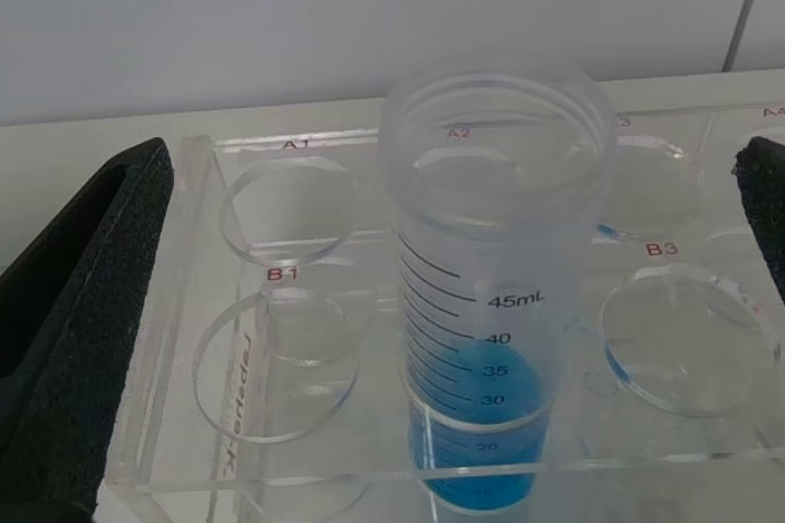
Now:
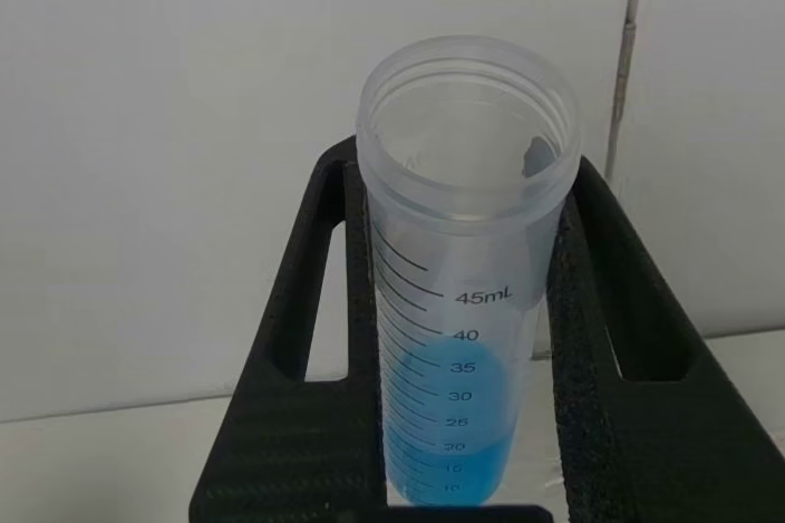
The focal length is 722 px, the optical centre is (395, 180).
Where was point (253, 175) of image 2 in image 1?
out of view
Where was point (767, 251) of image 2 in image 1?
out of view
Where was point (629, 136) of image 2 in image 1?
out of view
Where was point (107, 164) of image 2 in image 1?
out of view
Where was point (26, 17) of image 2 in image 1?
out of view
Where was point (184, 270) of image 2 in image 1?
out of view
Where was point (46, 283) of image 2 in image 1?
out of view
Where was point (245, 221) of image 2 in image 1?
out of view
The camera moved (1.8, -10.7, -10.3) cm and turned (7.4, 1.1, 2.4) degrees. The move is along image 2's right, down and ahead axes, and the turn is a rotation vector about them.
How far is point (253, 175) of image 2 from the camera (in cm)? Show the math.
Same point in image 1: out of view, so can't triangulate
Depth by eye ≈ 30.3 cm
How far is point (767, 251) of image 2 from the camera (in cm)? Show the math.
Same point in image 1: out of view, so can't triangulate
Depth by eye ≈ 36.9 cm
